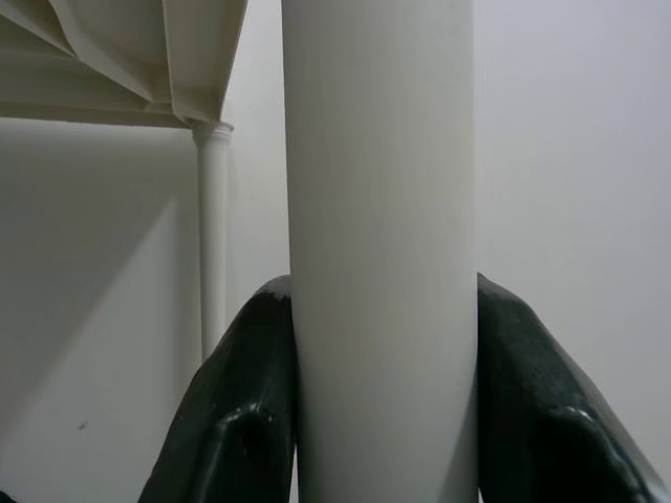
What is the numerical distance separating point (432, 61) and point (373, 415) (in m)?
0.05

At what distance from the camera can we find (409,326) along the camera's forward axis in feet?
0.21

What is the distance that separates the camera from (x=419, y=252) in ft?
0.21

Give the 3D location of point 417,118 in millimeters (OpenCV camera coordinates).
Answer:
(12, -19, 63)

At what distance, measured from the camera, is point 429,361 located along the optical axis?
65mm

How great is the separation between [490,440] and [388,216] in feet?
0.13

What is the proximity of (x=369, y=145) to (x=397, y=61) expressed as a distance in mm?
13

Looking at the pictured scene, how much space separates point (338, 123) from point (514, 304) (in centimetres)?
4.3

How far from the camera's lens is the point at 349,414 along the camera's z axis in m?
0.07

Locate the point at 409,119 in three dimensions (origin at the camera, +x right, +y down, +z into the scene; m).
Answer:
(0.011, -0.019, 0.063)

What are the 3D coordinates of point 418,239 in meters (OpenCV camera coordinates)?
(0.012, -0.001, 0.064)

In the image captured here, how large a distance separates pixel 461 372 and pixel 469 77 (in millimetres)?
47

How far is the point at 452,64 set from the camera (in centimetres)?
6.5

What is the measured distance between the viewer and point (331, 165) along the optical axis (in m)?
0.07

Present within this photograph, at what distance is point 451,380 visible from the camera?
0.220 feet

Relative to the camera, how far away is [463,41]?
0.215 ft

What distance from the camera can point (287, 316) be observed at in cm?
7.4
